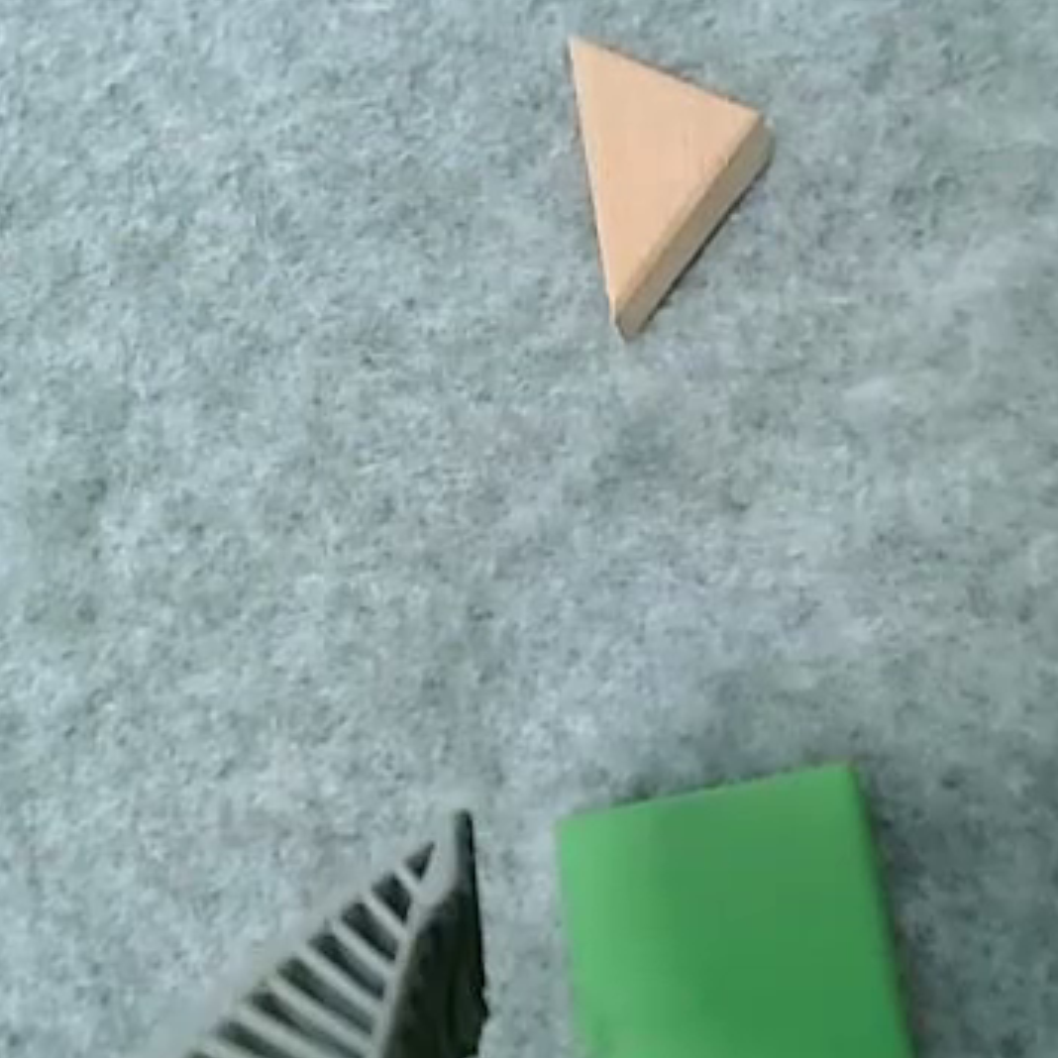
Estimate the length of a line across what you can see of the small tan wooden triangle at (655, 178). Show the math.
Real size: about 2.4 cm
Endpoints: (588, 189), (764, 162)
Size in the image = sqrt((764 - 588)^2 + (189 - 162)^2) = 178 px
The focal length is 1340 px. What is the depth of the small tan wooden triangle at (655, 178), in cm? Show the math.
Distance = focal length * real size / size in the image = 1340 * 2.4 / 178 = 18.1 cm
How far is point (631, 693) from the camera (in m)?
0.165
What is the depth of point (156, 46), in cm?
21.5
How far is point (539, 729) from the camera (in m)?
0.167
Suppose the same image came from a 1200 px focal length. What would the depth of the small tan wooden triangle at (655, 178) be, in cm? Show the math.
Distance = focal length * real size / size in the image = 1200 * 2.4 / 178 = 16.2 cm
